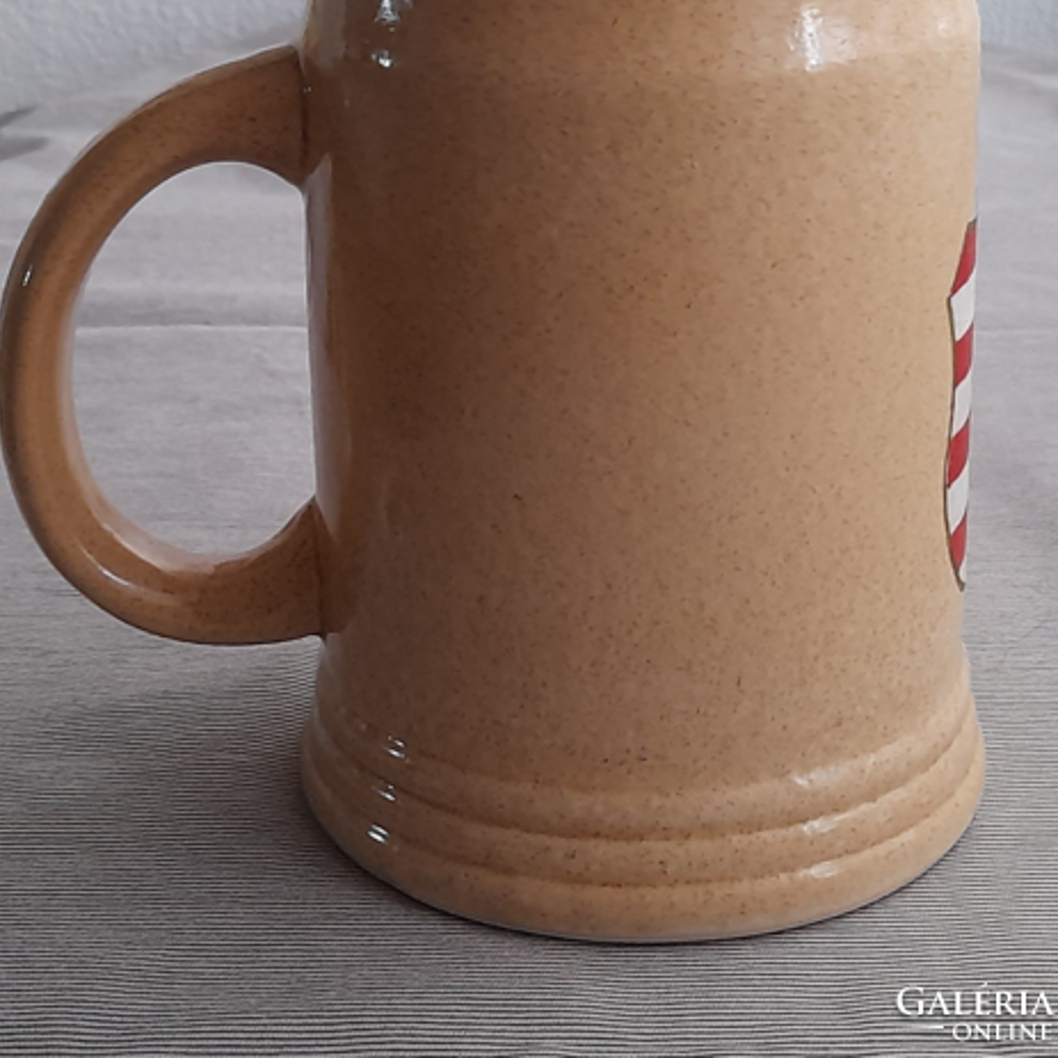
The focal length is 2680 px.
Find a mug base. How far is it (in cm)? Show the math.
Pixel: (654, 867)
Edge pixels: (353, 858), (960, 835)
Size in pixels = √((960 − 353)² + (858 − 835)²) = 607 px
Physical size ≈ 8.0 cm
Depth = focal length × physical size ÷ size in pixels = 2680 × 8.0 ÷ 607 = 35.3 cm
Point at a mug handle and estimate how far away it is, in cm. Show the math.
Pixel: (44, 369)
Edge pixels: (145, 629), (154, 99)
Size in pixels = √((154 − 145)² + (629 − 99)²) = 530 px
Physical size ≈ 7.2 cm
Depth = focal length × physical size ÷ size in pixels = 2680 × 7.2 ÷ 530 = 36.4 cm
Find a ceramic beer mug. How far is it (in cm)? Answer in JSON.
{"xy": [595, 371], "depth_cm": 33.5}
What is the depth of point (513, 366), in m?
0.338
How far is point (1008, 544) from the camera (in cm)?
47.2
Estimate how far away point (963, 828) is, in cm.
37.4
